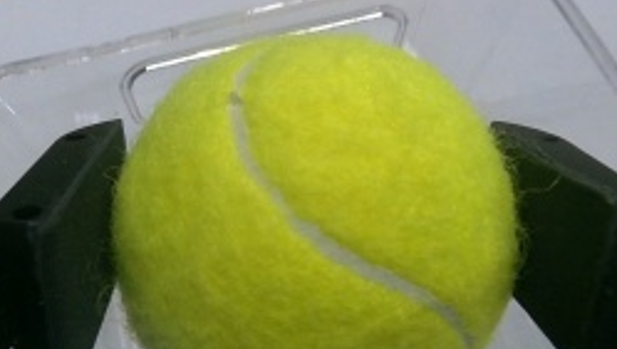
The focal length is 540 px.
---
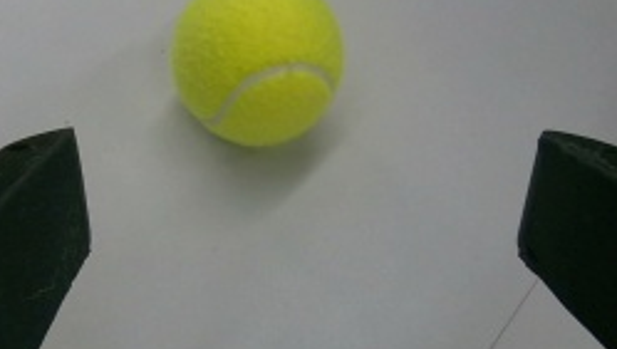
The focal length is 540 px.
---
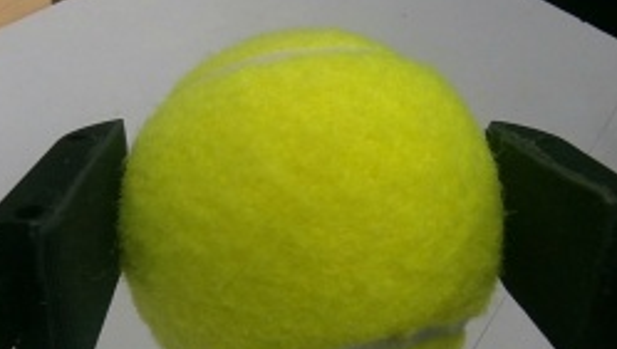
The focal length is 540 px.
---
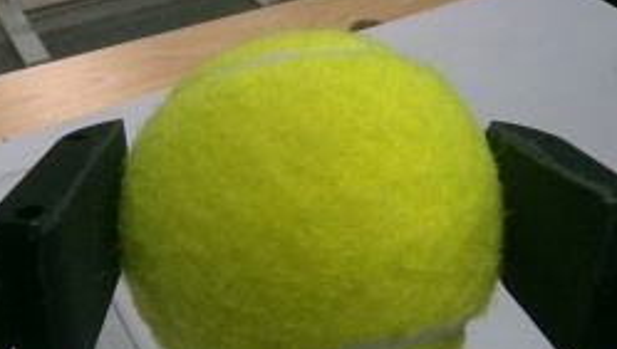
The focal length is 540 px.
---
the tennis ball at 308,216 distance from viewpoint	7.9cm.
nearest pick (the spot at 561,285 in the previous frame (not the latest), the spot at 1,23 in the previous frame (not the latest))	The spot at 561,285 in the previous frame (not the latest).
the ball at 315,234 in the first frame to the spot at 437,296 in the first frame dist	2.0cm.
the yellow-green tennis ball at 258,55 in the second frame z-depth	18.2cm.
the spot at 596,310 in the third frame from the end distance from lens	8.6cm.
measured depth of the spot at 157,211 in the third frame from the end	20.2cm.
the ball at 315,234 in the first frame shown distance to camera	7.4cm.
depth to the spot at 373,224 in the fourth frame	8.0cm.
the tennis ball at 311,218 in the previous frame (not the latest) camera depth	8.0cm.
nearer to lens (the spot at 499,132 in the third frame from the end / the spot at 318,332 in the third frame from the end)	The spot at 318,332 in the third frame from the end.
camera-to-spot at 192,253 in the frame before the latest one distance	8.5cm.
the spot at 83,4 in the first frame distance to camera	24.9cm.
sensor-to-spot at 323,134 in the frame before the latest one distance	8.2cm.
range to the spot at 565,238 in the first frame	8.9cm.
